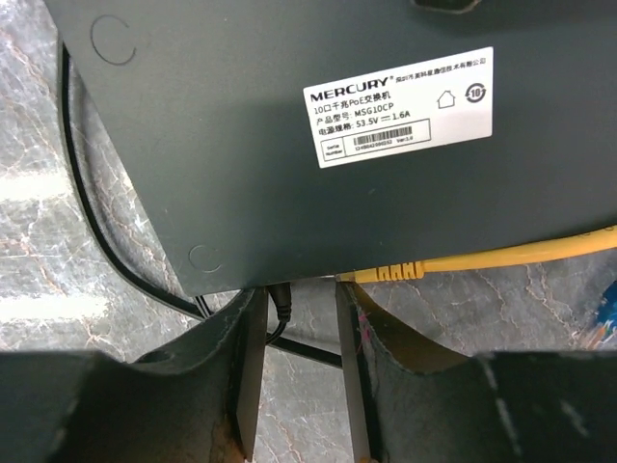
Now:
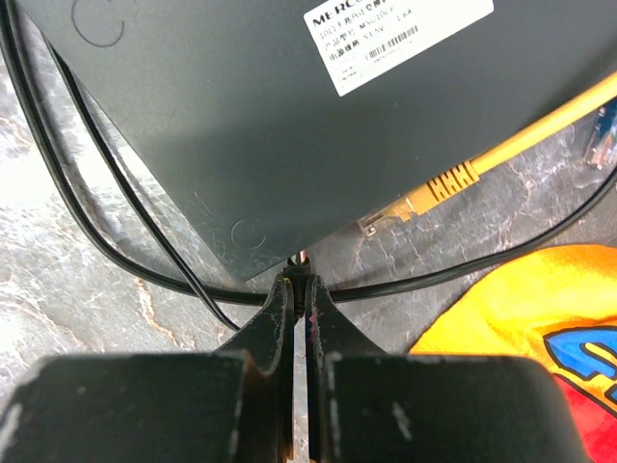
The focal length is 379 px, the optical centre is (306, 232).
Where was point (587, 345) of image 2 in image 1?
out of view
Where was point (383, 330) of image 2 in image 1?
hidden
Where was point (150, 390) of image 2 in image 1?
on the gripper
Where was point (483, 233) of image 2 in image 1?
hidden
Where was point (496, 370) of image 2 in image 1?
on the gripper
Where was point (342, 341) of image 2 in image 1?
on the gripper
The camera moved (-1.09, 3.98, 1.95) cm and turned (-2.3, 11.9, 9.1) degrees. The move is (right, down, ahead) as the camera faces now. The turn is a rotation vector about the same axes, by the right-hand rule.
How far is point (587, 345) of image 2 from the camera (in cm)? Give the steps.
Same point in image 1: out of view, so can't triangulate
Estimated depth ≈ 16.9 cm
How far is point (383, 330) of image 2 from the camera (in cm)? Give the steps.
Same point in image 1: hidden, so can't triangulate
Estimated depth ≈ 17.3 cm
